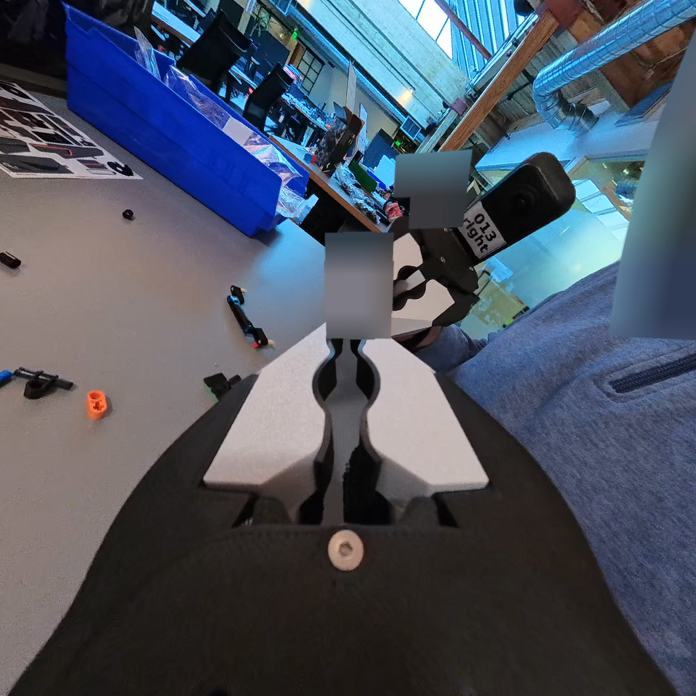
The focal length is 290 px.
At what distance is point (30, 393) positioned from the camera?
150mm

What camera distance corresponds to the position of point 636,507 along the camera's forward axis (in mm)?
159

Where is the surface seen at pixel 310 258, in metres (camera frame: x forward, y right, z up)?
(0.554, -0.071, 0.170)

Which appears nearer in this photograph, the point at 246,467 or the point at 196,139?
the point at 246,467

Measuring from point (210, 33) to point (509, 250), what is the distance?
4025mm

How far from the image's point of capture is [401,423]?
0.08 meters

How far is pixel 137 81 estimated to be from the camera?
0.35 meters

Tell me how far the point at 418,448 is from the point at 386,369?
31mm

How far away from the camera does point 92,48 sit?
33.3cm

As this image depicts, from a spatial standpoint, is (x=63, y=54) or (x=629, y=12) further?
(x=629, y=12)

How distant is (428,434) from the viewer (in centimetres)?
7.4

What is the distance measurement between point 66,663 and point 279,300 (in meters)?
0.36

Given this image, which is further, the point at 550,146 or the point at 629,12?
the point at 550,146

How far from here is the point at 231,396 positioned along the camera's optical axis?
8.6cm

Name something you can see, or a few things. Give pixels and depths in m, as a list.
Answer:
- orange connector [97,405]: 0.166 m
- black beam [247,320]: 0.292 m

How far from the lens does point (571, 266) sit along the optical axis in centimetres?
361.9

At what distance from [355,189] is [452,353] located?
5.558 ft

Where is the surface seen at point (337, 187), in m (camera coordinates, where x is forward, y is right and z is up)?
(1.645, -0.060, 0.903)
